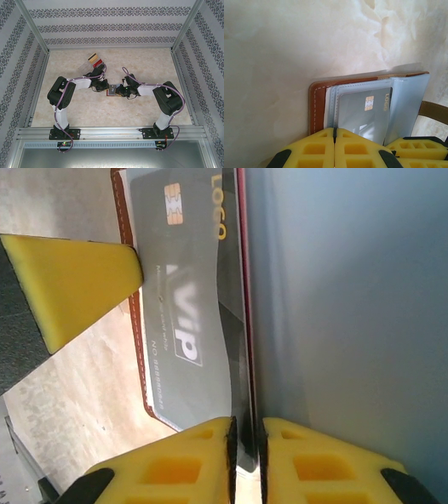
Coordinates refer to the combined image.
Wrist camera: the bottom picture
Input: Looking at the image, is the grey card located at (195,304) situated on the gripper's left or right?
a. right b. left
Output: b
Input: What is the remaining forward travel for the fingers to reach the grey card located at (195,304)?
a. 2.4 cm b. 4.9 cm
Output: a
